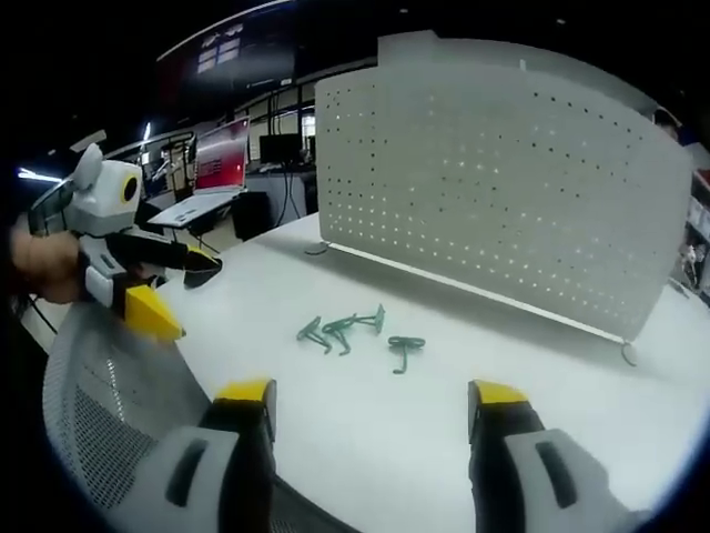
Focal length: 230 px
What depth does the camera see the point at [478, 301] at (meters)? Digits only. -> 0.354
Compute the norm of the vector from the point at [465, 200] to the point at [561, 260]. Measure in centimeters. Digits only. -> 17.9
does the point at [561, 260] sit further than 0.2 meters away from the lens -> Yep
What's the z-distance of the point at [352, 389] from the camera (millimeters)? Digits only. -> 226
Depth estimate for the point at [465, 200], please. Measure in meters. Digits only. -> 0.321
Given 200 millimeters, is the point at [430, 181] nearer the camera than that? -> Nope
